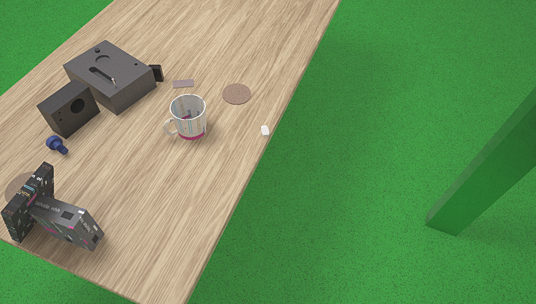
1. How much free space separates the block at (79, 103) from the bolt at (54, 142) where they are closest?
Approx. 1.1 centimetres.
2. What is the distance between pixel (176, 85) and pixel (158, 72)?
Approx. 6.6 centimetres.
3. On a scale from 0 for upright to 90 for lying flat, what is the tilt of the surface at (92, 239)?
Approx. 0°.
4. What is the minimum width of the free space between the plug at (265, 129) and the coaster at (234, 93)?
Approx. 11.0 centimetres.
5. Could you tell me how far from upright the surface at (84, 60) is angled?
Approx. 90°.
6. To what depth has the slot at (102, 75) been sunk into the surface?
Approx. 2.0 centimetres.
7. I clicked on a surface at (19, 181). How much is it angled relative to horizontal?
Approx. 0°.
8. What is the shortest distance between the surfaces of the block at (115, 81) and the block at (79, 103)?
Approx. 2.0 centimetres.
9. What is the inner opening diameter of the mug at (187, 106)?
Approx. 9.1 centimetres.
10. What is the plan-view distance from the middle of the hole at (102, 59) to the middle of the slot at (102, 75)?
Approx. 7.2 centimetres.
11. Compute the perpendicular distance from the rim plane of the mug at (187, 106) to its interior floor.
Approx. 8.8 centimetres.
